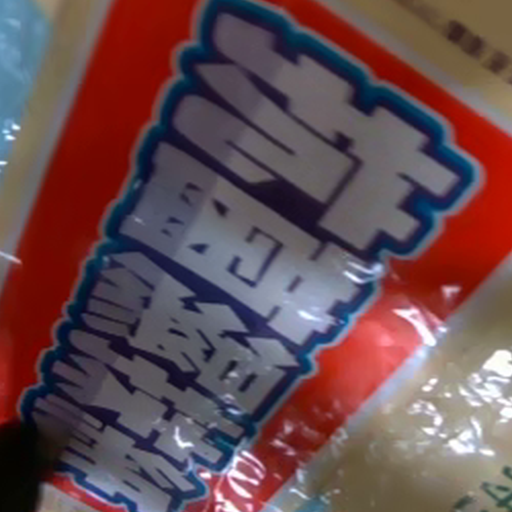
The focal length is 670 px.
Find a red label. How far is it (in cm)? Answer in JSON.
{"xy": [287, 203], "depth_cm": 6.6}
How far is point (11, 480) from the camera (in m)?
0.089
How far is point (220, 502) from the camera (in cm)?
9.1
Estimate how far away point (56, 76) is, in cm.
6.4
